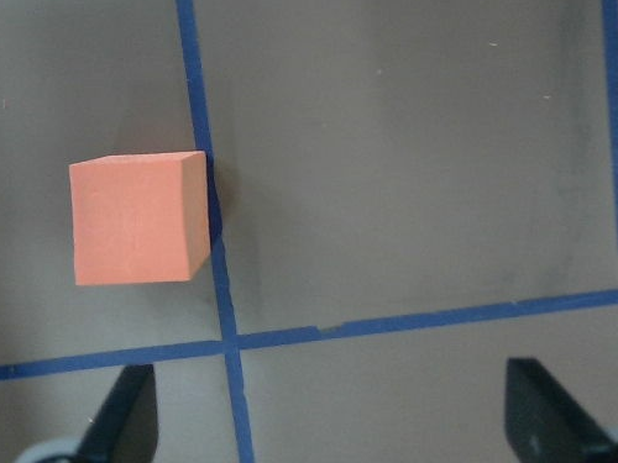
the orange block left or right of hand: Left
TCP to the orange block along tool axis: 0.127 metres
